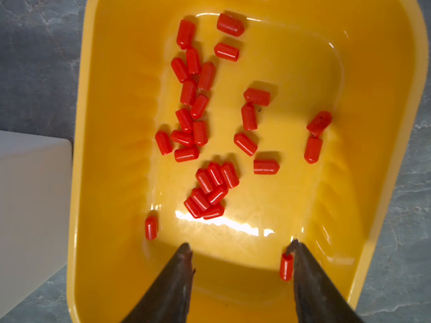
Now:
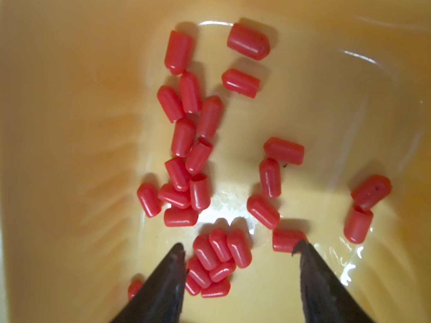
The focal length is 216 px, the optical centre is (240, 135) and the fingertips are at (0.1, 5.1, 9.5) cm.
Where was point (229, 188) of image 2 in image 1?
[221, 130]
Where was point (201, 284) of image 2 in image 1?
[202, 208]
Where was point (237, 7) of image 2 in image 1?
[222, 3]
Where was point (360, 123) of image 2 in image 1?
[307, 75]
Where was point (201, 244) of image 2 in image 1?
[201, 173]
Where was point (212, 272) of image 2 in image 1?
[210, 196]
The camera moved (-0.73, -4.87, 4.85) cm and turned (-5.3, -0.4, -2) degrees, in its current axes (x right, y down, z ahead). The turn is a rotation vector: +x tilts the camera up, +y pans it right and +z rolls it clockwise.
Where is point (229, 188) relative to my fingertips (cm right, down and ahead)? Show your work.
In image 1: (221, 130)
Lens distortion: small
Without the rotation = (221, 130) rotated by (5.3, 0.4, 2) degrees = (223, 109)
Parallax in y = 109 − 188 = -79 px
Pixels from centre = 109 − 135 = -26 px
Depth = (focal length × move down − pixels from centre × move ahead) ÷ parallax = (216 × (-4.87) − (-26) × 4.85) ÷ (-79) = (-1051.92 − (-126.1)) ÷ (-79) = -925.82 ÷ (-79) = 11.7 cm
Right of the camera ≈ -0.6 cm
Down from the camera ≈ 2.7 cm
Offset = (right, down, depth) − fingertips = (-0.6, 2.7, 11.7) − (0.1, 5.1, 9.5) = (-0.7, -2.4, 2.2) cm
Would the fingertips close on that exact spot? no
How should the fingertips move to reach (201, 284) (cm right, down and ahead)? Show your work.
In image 1: (202, 208)
Lens distortion: small
Without the rotation = (202, 208) rotated by (5.3, 0.4, 2) degrees = (202, 185)
Parallax in y = 185 − 284 = -99 px
Pixels from centre = 185 − 135 = 50 px
Depth = (focal length × move down − pixels from centre × move ahead) ÷ parallax = (216 × (-4.87) − 50 × 4.85) ÷ (-99) = (-1051.92 − 242.5) ÷ (-99) = -1294.42 ÷ (-99) = 13.1 cm
Right of the camera ≈ -2.4 cm
Down from the camera ≈ 8.5 cm
Offset = (right, down, depth) − fingertips = (-2.4, 8.5, 13.1) − (0.1, 5.1, 9.5) = (-2.5, 3.4, 3.6) cm
Would the fingertips close on that exact spot? no
